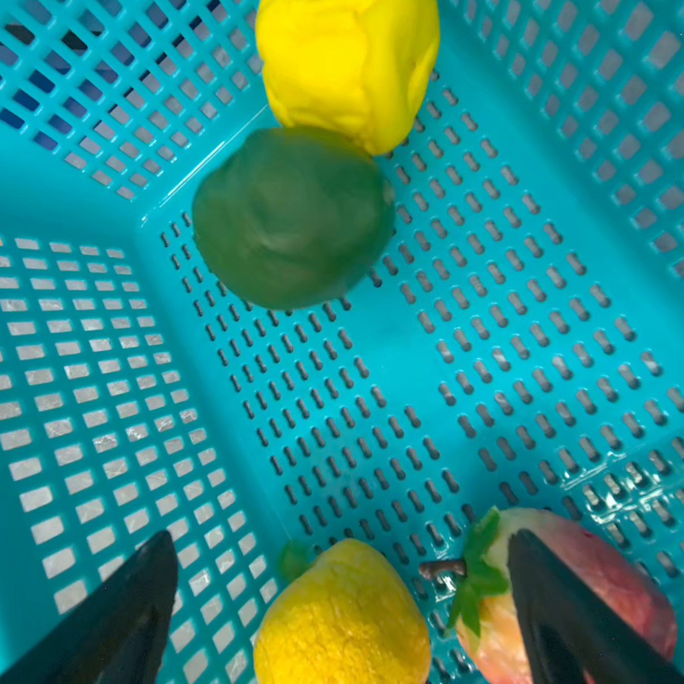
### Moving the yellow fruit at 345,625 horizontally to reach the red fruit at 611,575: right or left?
Right.

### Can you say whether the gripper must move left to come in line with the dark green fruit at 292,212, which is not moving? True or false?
True.

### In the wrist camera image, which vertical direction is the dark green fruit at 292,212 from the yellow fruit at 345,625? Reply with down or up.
Up.

